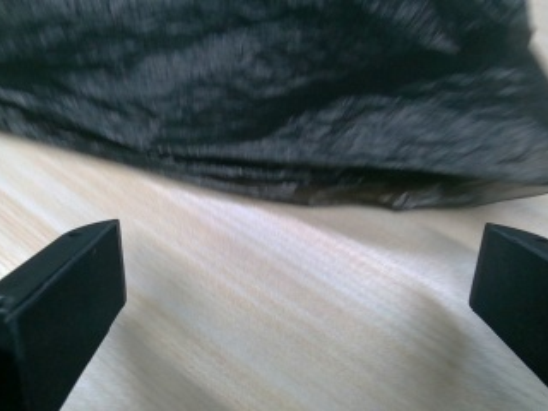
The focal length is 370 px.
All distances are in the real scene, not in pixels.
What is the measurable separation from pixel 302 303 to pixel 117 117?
9.2 cm

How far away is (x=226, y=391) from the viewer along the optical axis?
0.336 feet

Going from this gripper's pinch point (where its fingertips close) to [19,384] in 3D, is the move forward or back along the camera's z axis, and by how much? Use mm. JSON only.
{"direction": "back", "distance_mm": 60}

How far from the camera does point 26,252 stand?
11.6 cm

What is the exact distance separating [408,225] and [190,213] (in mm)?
73

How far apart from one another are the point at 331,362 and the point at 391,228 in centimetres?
4.8

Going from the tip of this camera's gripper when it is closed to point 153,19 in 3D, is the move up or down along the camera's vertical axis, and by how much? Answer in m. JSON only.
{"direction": "up", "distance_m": 0.079}

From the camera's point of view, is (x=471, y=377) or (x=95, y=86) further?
(x=95, y=86)

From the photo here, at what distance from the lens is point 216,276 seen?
0.381ft

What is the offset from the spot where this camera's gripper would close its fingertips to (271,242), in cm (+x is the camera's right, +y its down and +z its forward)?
(-0.5, 0.6, 0.9)

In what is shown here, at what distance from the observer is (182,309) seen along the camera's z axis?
111mm

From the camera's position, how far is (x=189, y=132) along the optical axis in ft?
0.432

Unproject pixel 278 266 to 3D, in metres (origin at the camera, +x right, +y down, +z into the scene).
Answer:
(0.001, 0.019, 0.118)

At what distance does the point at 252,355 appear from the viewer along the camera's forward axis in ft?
0.348

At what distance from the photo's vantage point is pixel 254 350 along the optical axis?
0.107 m

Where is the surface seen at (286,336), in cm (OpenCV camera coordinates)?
(0.4, 3.8, 10.8)

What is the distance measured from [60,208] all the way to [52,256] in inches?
2.64

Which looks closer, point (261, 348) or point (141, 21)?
point (261, 348)

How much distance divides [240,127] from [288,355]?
0.251ft

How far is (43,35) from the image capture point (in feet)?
0.451

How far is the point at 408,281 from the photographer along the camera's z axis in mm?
117

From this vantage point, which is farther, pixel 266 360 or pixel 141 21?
pixel 141 21

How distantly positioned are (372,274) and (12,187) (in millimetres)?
126

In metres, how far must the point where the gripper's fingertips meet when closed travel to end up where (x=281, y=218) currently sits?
0.016

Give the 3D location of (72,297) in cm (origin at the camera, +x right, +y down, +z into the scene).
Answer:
(-3.6, 1.6, 6.4)
